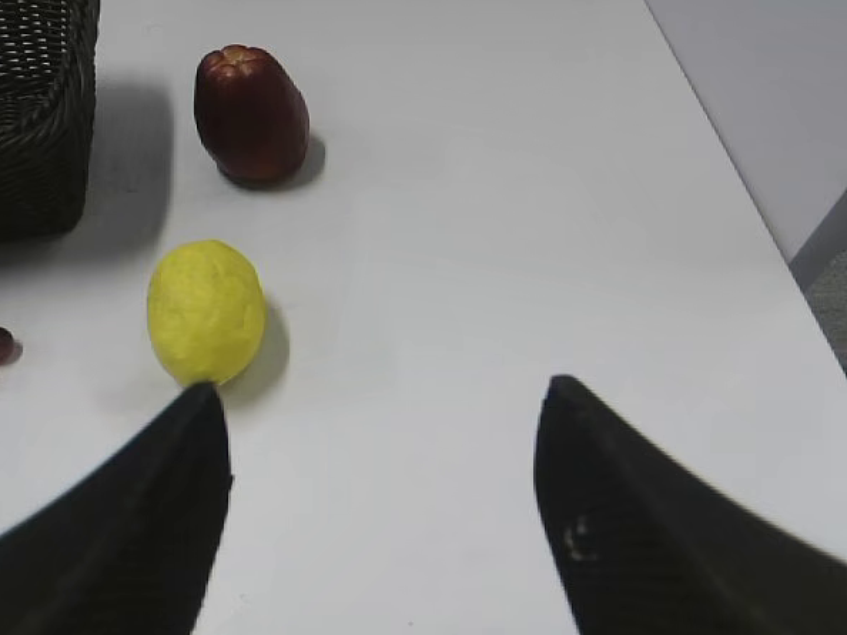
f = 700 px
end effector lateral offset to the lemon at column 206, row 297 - Left: 7.3 cm.
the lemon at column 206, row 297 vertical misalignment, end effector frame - Down: 5.0 cm.
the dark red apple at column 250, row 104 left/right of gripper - Left.
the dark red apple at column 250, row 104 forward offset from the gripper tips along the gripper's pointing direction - 28.4 cm.
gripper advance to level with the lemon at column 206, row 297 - 16.9 cm.
